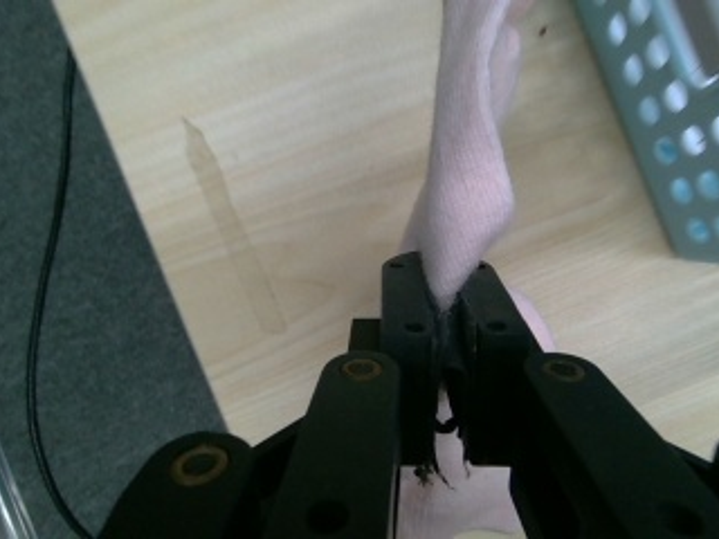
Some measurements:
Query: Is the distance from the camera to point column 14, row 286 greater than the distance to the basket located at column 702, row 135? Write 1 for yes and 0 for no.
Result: 1
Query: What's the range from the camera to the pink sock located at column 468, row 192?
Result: It's about 9.2 cm away.
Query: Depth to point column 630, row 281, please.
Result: Looks like 18.7 cm.
